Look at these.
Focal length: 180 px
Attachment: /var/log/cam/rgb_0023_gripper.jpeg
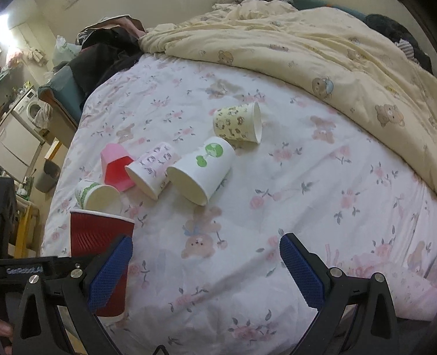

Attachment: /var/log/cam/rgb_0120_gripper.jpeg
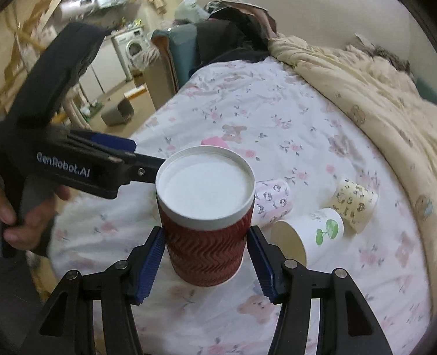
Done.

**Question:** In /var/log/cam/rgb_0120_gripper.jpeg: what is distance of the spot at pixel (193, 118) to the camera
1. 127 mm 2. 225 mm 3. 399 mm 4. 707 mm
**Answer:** 3

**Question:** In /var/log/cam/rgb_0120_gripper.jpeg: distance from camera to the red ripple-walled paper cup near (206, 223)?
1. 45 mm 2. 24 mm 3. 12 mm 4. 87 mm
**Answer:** 4

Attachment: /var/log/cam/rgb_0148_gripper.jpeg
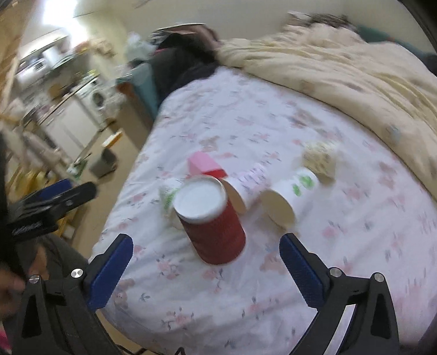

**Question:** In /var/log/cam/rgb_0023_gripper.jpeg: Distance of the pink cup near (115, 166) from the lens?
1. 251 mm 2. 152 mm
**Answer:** 1

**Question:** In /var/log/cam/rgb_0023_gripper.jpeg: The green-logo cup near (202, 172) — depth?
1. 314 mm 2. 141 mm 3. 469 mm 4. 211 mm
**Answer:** 4

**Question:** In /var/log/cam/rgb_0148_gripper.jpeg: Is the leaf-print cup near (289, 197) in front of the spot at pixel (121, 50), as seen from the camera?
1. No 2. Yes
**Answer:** 2

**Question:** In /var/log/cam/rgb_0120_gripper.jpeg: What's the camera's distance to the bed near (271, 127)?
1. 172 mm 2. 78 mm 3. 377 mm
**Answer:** 3

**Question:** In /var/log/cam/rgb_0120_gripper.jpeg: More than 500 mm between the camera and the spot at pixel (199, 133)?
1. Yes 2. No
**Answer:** 2

